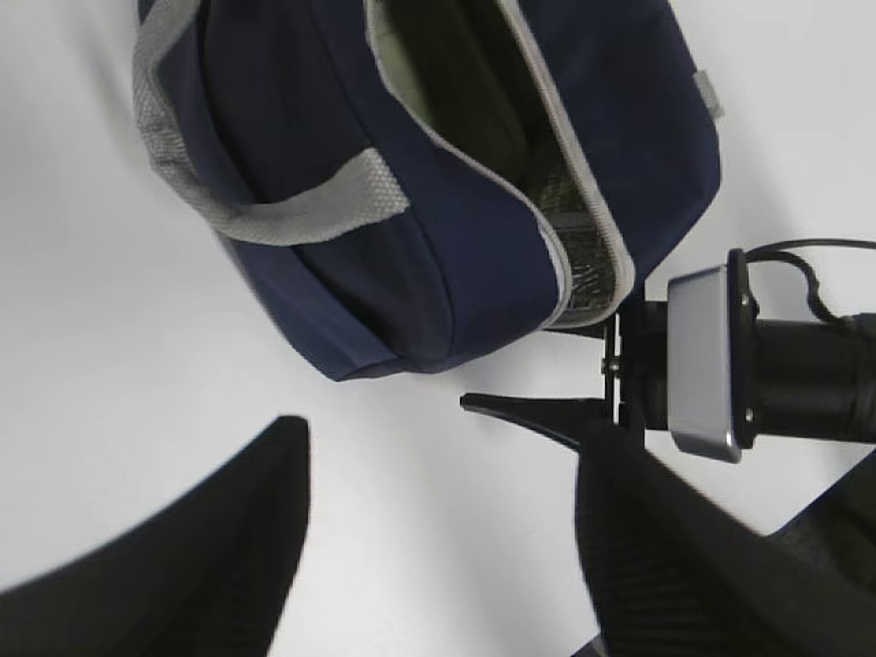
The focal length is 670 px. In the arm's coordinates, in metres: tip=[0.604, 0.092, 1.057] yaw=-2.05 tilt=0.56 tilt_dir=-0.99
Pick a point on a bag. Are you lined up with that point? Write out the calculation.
Bag: at (435, 181)
Spot straight below the gripper: (299, 415)
Offset right in the picture ≈ 0.012 m
Offset up in the picture ≈ 0.072 m
Picture right, in the arm's axes = (cos(yaw), sin(yaw)) = (cos(-2.05), sin(-2.05)) = (-0.461, -0.887)
Picture up, in the arm's axes = (-sin(yaw), cos(yaw)) = (0.887, -0.461)
Move = offset right × picture right + offset up × picture up = 0.012 × (-0.461, -0.887) + 0.072 × (0.887, -0.461) = (0.058, -0.044) m
Goal = tip + move = (0.604, 0.092) + (0.058, -0.044) = (0.662, 0.048) m
Length of the move = √(0.058² + (-0.044)²) = 0.073 m
Lined up (within 0.02 m)? 0.073 ≥ 0.02, so no
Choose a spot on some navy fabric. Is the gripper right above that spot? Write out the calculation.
Navy fabric: at (616, 54)
Spot straight below the gripper: (299, 415)
Offset right in the picture ≈ 0.096 m
Offset up in the picture ≈ 0.142 m
Picture right, in the arm's axes = (cos(yaw), sin(yaw)) = (cos(-2.05), sin(-2.05)) = (-0.461, -0.887)
Picture up, in the arm's axes = (-sin(yaw), cos(yaw)) = (0.887, -0.461)
Move = offset right × picture right + offset up × picture up = 0.096 × (-0.461, -0.887) + 0.142 × (0.887, -0.461) = (0.082, -0.151) m
Goal = tip + move = (0.604, 0.092) + (0.082, -0.151) = (0.686, -0.059) m
Length of the move = √(0.082² + (-0.151)²) = 0.172 m
Lined up (within 0.02 m)? 0.172 ≥ 0.02, so no
